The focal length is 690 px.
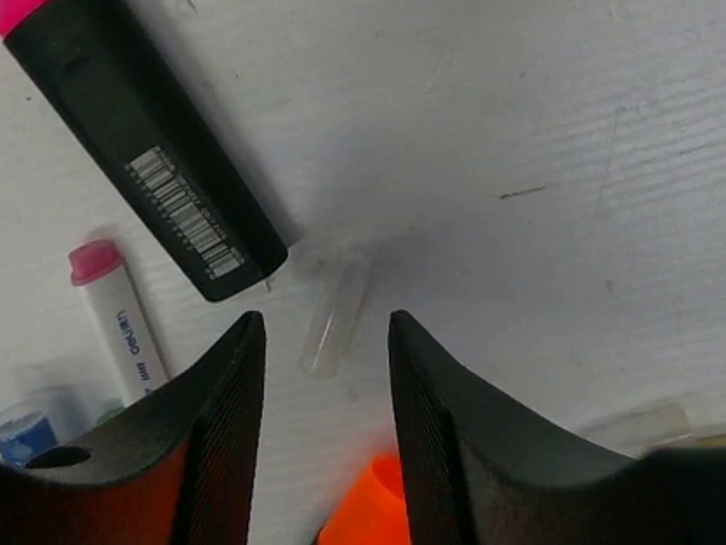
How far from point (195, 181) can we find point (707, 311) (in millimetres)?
116

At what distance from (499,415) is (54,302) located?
133 mm

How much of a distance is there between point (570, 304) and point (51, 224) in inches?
5.02

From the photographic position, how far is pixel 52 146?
0.159 metres

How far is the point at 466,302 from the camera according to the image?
0.162m

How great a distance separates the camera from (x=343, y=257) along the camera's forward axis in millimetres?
161

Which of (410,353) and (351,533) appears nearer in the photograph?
(410,353)

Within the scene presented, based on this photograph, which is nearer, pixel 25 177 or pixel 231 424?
pixel 231 424

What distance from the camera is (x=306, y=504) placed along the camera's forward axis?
7.68 inches

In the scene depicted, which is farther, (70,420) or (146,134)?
(70,420)

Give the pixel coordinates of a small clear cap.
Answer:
(336, 308)

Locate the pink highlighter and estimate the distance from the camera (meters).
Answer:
(92, 68), 0.134 meters

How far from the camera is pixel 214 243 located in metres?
0.150

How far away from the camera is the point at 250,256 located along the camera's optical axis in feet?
0.497

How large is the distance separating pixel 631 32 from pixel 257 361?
9.6 cm

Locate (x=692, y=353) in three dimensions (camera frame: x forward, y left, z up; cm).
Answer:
(15.9, -7.5, -1.8)

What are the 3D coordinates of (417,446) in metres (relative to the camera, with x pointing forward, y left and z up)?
(0.099, -0.008, -0.025)

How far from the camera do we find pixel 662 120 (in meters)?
0.138

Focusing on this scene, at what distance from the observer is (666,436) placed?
16.9cm
